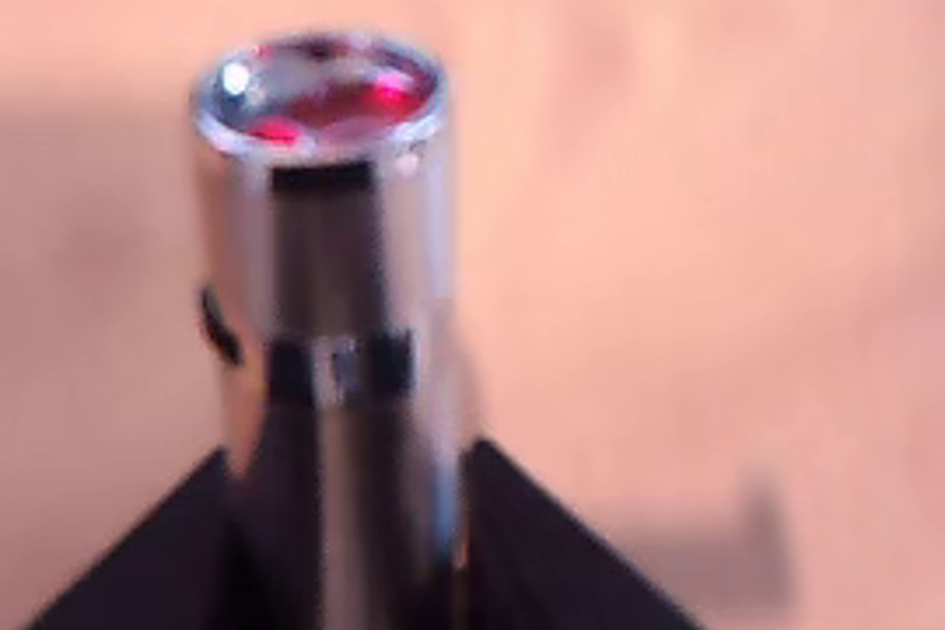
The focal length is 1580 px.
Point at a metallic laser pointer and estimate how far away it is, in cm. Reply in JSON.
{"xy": [323, 341], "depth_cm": 10.1}
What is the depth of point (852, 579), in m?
0.210
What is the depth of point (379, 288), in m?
0.100
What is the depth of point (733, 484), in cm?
20.9
